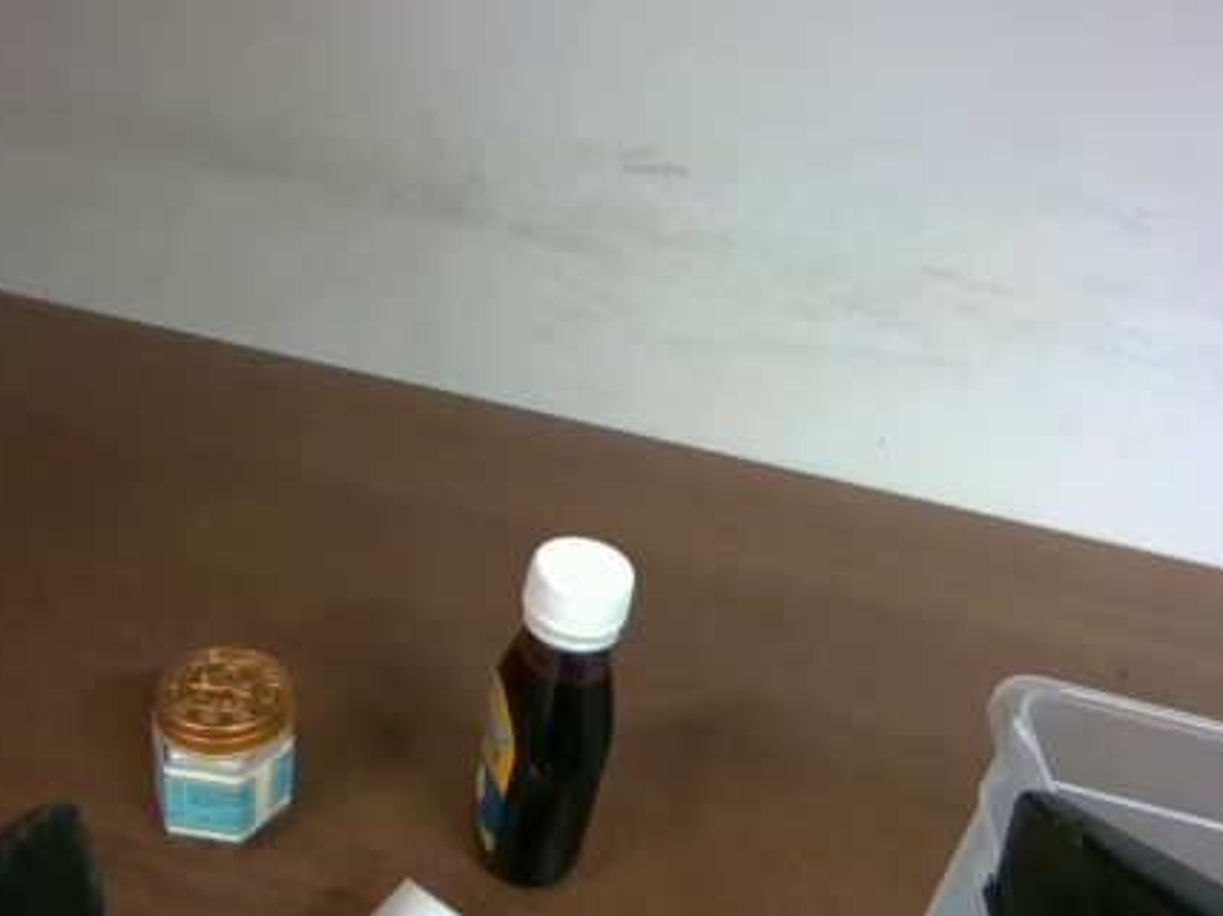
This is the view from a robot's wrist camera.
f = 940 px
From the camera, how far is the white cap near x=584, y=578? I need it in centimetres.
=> I'd estimate 25.9 cm.
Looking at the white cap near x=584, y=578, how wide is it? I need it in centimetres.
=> I'd estimate 2.9 cm.
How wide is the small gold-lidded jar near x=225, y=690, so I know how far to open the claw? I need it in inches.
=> About 1.5 in, judging by the image.
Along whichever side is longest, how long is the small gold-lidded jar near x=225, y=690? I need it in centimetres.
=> Maybe 5.9 cm.
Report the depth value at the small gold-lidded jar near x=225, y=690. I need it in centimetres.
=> 27.9 cm from the camera.
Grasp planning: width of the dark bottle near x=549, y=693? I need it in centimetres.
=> Around 3.5 cm, I'd say.
